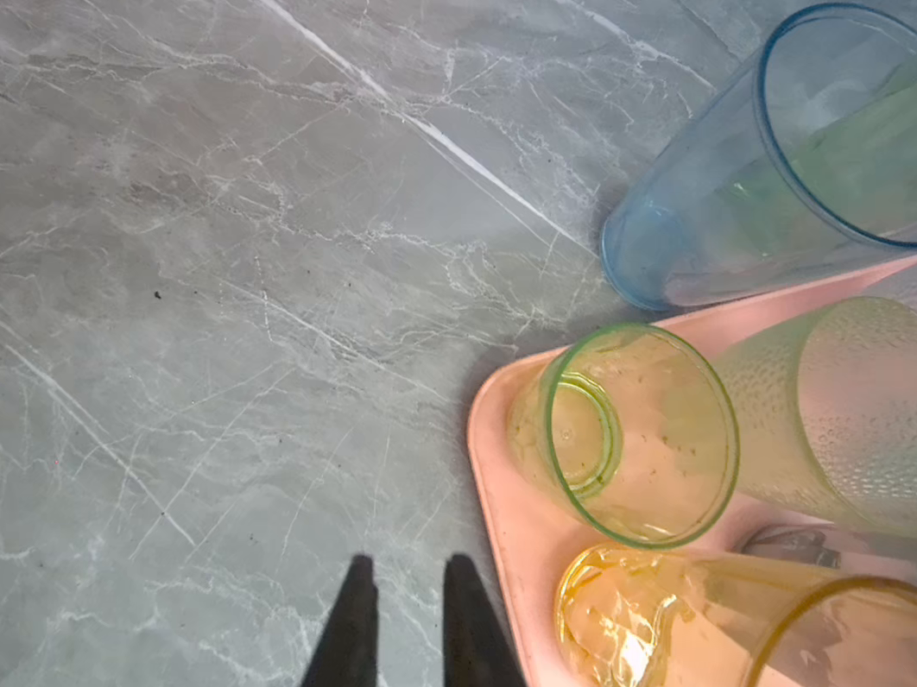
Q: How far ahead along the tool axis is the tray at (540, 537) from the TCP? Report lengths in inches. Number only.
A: 4.8
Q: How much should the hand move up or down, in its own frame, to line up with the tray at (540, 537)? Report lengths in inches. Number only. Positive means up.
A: -5.5
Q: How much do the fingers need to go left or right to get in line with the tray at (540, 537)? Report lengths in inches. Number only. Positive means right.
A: 2.2
